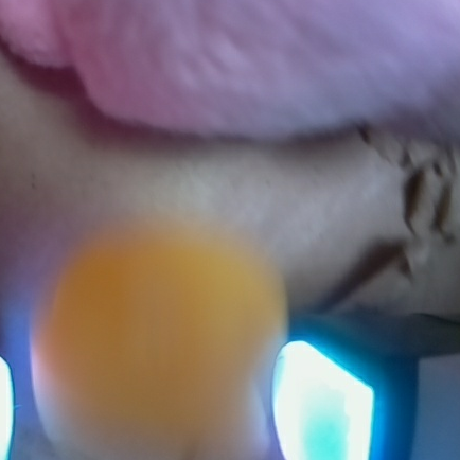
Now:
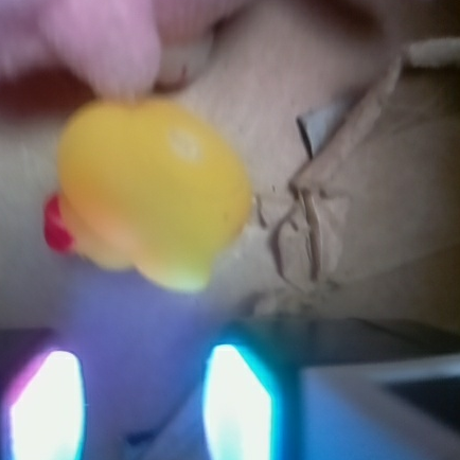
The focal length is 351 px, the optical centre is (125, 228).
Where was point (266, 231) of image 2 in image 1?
[404, 172]
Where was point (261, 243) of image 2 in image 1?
[395, 184]
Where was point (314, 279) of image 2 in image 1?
[435, 228]
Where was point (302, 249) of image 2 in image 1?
[434, 197]
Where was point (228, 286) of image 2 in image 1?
[357, 225]
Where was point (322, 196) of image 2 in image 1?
out of view
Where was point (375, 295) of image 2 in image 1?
out of view
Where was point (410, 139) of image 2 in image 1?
out of view
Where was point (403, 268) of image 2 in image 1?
out of view
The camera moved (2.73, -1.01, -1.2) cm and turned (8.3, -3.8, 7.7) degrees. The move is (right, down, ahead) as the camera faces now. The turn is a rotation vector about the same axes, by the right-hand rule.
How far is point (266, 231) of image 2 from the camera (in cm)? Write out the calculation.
Same point in image 1: (404, 172)
Lens distortion: too large to triangulate
Estimated depth ~ 7.4 cm
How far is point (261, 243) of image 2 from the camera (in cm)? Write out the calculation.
Same point in image 1: (395, 184)
Lens distortion: too large to triangulate
Estimated depth ~ 7.4 cm
